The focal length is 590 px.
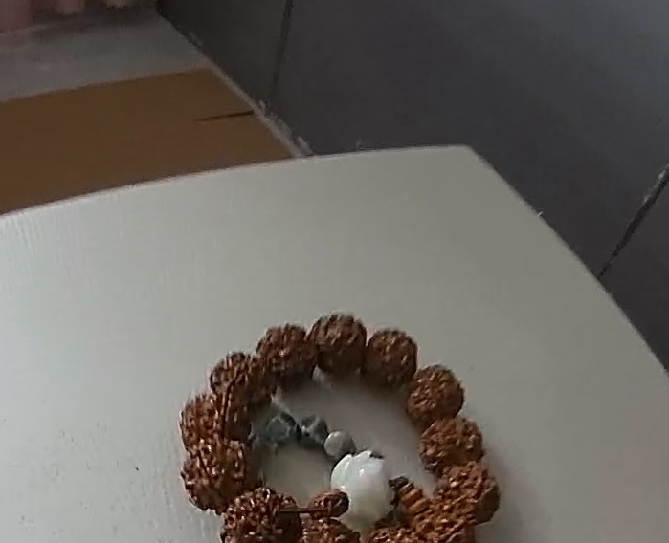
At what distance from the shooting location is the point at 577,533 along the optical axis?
6.65 inches

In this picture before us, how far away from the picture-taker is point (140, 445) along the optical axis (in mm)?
150

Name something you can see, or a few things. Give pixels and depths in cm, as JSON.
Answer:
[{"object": "white carved bead", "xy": [362, 484], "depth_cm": 14.0}, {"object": "white rectangular worktop", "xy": [12, 381], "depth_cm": 15.4}]

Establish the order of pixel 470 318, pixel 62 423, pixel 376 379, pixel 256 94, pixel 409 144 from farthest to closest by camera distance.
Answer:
pixel 256 94
pixel 409 144
pixel 470 318
pixel 376 379
pixel 62 423

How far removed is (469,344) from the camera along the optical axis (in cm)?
21.4

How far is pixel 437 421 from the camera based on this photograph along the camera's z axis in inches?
6.78

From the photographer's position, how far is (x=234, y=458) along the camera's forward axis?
13.5 centimetres

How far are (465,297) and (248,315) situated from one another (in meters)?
0.09

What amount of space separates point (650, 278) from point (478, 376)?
0.48 m

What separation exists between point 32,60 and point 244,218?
129.9cm

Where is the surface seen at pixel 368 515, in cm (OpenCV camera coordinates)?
(1.0, 6.0, 13.8)

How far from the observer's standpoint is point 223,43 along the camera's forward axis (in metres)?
1.28

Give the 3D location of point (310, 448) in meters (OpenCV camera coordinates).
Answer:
(-0.006, 0.051, 0.164)

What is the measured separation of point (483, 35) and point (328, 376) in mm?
662

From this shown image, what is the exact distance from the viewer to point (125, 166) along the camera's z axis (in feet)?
3.18

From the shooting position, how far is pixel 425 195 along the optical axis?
275 millimetres

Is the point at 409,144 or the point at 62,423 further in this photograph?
the point at 409,144

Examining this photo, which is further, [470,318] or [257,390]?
[470,318]
